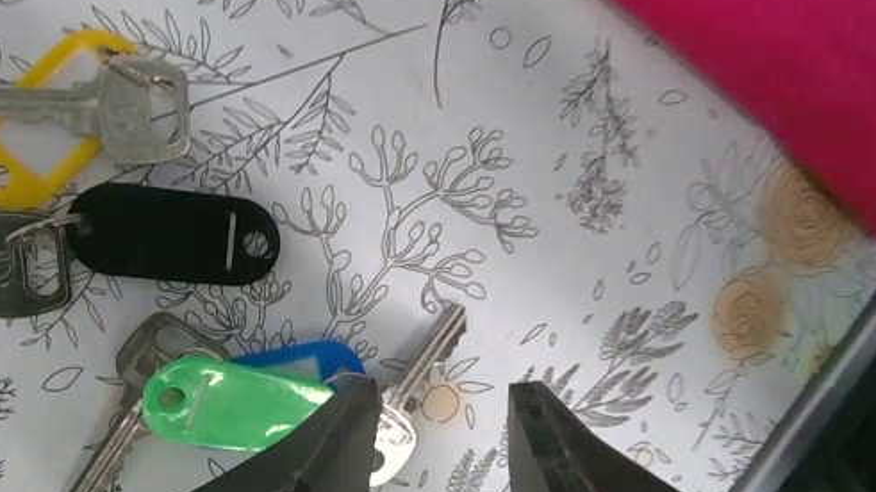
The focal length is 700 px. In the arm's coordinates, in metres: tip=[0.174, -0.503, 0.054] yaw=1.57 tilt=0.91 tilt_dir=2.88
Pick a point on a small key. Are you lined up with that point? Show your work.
Small key: at (107, 106)
Spot straight below the gripper: (393, 378)
Offset right in the picture ≈ -0.069 m
Offset up in the picture ≈ 0.065 m
Picture right, in the arm's axes = (cos(yaw), sin(yaw)) = (cos(1.57), sin(1.57)) = (0.001, 1.000)
Picture up, in the arm's axes = (-sin(yaw), cos(yaw)) = (-1.000, 0.001)
Move = offset right × picture right + offset up × picture up = -0.069 × (0.001, 1.000) + 0.065 × (-1.000, 0.001) = (-0.065, -0.069) m
Target = tip + move = (0.174, -0.503) + (-0.065, -0.069) = (0.109, -0.572) m
Length of the move = √((-0.065)² + (-0.069)²) = 0.095 m
Lined up (within 0.02 m)? 0.095 ≥ 0.02, so no
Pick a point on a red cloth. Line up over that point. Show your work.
Red cloth: at (846, 2)
Spot straight below the gripper: (393, 378)
Offset right in the picture ≈ 0.127 m
Offset up in the picture ≈ 0.108 m
Picture right, in the arm's axes = (cos(yaw), sin(yaw)) = (cos(1.57), sin(1.57)) = (0.001, 1.000)
Picture up, in the arm's axes = (-sin(yaw), cos(yaw)) = (-1.000, 0.001)
Move = offset right × picture right + offset up × picture up = 0.127 × (0.001, 1.000) + 0.108 × (-1.000, 0.001) = (-0.108, 0.127) m
Target = tip + move = (0.174, -0.503) + (-0.108, 0.127) = (0.066, -0.376) m
Length of the move = √((-0.108)² + 0.127²) = 0.167 m
Lined up already (within 0.02 m)? 0.167 ≥ 0.02, so no
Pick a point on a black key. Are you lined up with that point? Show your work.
Black key: at (159, 234)
Spot straight below the gripper: (393, 378)
Offset right in the picture ≈ -0.058 m
Offset up in the picture ≈ 0.036 m
Picture right, in the arm's axes = (cos(yaw), sin(yaw)) = (cos(1.57), sin(1.57)) = (0.001, 1.000)
Picture up, in the arm's axes = (-sin(yaw), cos(yaw)) = (-1.000, 0.001)
Move = offset right × picture right + offset up × picture up = -0.058 × (0.001, 1.000) + 0.036 × (-1.000, 0.001) = (-0.036, -0.058) m
Target = tip + move = (0.174, -0.503) + (-0.036, -0.058) = (0.138, -0.561) m
Length of the move = √((-0.036)² + (-0.058)²) = 0.068 m
Lined up (within 0.02 m)? 0.068 ≥ 0.02, so no
